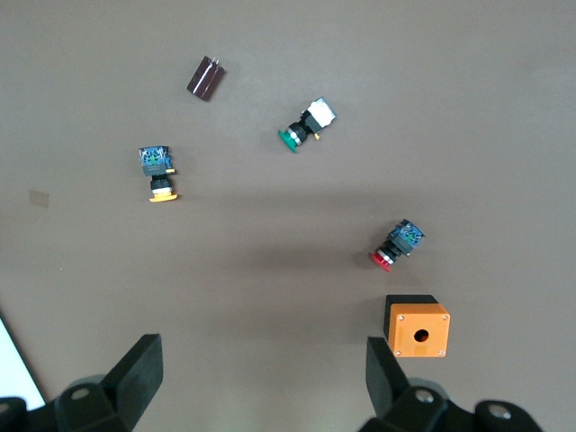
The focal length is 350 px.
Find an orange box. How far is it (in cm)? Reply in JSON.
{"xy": [418, 330], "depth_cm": 52.3}
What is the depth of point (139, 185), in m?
0.524
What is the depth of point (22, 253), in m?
0.552
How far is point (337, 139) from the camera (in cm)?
50.3
